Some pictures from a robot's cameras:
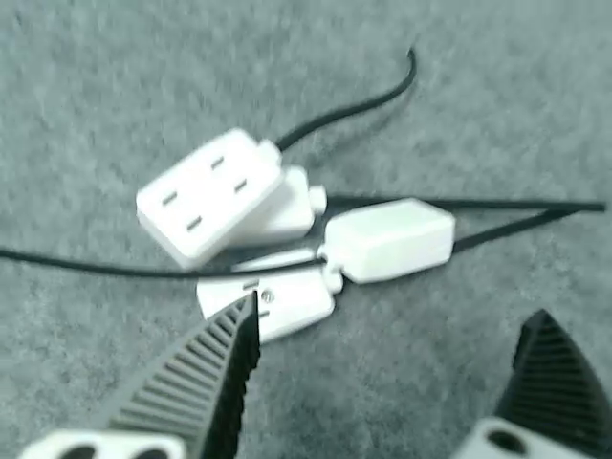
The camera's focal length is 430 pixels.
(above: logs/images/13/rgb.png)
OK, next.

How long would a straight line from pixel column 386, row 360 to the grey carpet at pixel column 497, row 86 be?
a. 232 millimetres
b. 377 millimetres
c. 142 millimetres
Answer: c. 142 millimetres
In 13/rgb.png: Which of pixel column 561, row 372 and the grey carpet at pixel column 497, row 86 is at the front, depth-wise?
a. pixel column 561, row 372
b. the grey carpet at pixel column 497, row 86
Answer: a. pixel column 561, row 372
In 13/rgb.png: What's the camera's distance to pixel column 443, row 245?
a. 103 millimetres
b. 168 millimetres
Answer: b. 168 millimetres
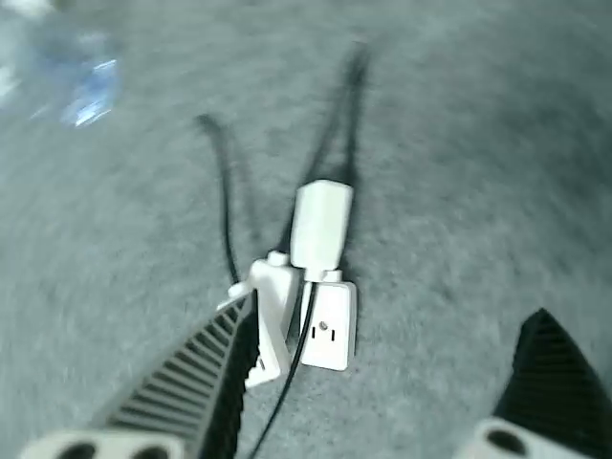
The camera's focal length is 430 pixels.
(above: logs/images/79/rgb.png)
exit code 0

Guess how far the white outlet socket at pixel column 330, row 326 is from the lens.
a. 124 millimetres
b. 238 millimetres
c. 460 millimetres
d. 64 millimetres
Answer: b. 238 millimetres
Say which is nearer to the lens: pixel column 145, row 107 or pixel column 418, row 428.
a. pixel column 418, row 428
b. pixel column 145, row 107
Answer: a. pixel column 418, row 428
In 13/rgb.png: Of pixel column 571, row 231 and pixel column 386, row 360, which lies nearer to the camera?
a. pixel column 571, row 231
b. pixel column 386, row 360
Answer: b. pixel column 386, row 360
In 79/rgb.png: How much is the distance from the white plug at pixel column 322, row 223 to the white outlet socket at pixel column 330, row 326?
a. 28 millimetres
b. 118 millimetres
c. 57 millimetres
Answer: c. 57 millimetres
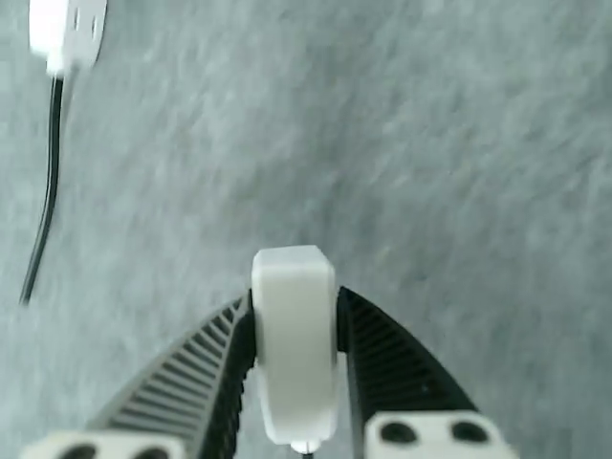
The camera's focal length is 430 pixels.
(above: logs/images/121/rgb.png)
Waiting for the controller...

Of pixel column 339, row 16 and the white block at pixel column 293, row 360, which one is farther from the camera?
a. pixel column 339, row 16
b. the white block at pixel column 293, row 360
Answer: a. pixel column 339, row 16
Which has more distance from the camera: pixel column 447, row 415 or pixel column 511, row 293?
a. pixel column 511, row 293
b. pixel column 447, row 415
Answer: a. pixel column 511, row 293
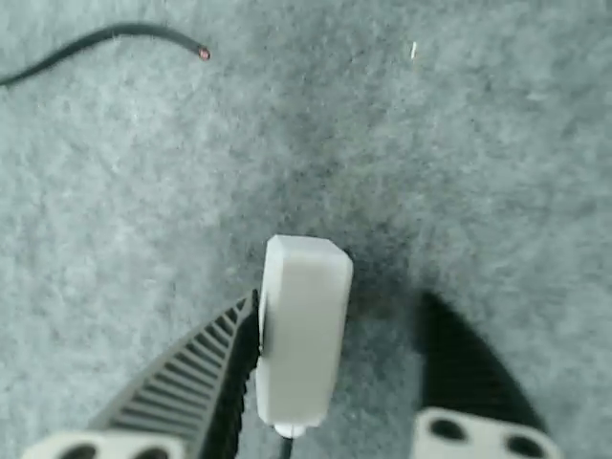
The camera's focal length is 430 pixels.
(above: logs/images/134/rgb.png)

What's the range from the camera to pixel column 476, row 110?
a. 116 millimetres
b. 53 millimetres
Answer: a. 116 millimetres
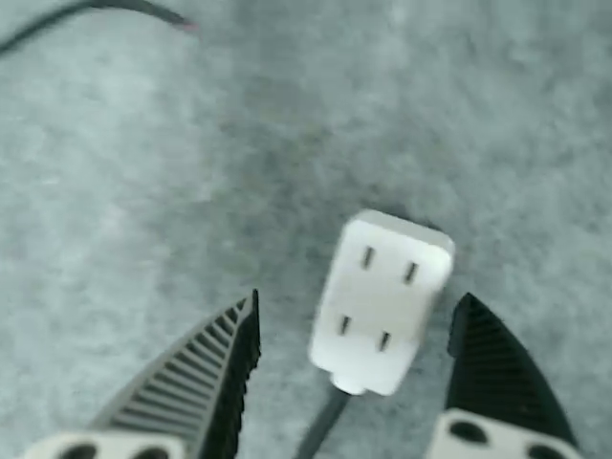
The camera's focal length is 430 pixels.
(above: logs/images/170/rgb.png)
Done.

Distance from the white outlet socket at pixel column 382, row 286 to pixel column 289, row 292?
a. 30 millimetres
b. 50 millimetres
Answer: a. 30 millimetres
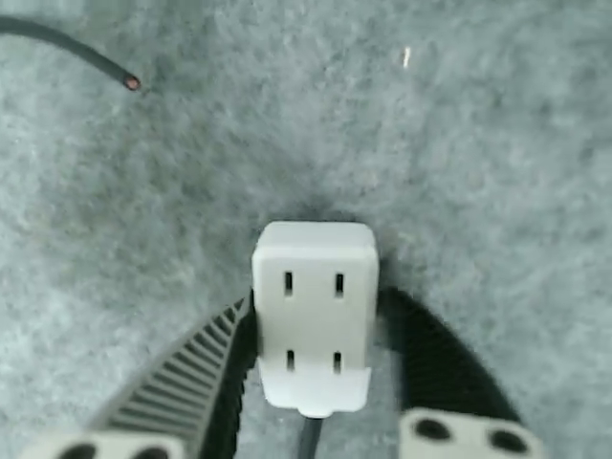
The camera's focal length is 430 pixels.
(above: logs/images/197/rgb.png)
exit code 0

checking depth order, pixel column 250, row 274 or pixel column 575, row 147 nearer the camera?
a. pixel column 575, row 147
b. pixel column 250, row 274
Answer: a. pixel column 575, row 147
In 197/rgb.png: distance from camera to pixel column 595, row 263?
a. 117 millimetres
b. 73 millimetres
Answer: a. 117 millimetres
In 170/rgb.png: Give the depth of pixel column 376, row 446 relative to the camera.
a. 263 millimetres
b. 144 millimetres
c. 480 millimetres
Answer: b. 144 millimetres
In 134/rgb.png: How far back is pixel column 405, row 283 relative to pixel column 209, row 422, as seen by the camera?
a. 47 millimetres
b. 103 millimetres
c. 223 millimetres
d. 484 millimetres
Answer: a. 47 millimetres
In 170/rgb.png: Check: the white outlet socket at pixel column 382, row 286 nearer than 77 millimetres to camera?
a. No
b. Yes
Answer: a. No
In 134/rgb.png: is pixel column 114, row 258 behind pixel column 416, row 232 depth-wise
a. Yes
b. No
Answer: a. Yes
